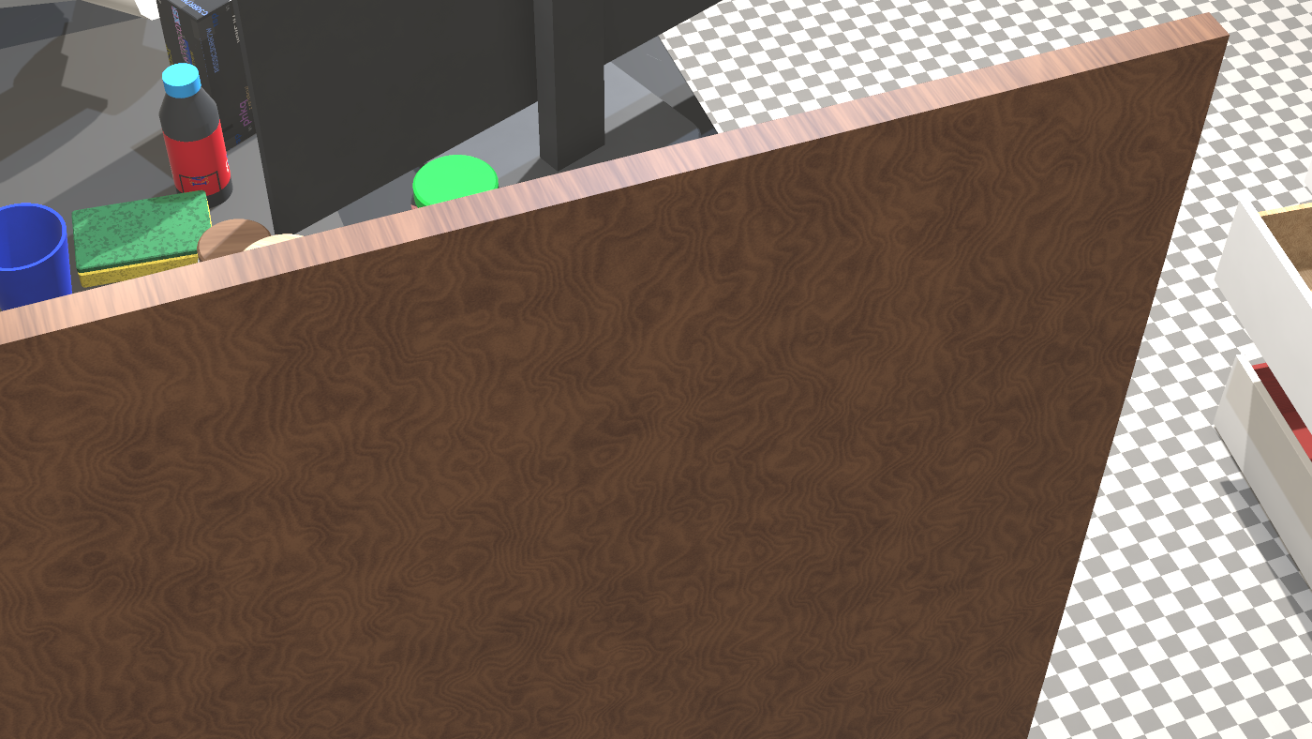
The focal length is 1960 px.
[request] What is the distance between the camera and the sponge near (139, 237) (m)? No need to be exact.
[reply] roughly 1.7m
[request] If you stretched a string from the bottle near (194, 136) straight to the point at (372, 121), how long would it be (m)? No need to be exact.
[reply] roughly 0.2m
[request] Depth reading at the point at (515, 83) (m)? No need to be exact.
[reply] roughly 1.7m
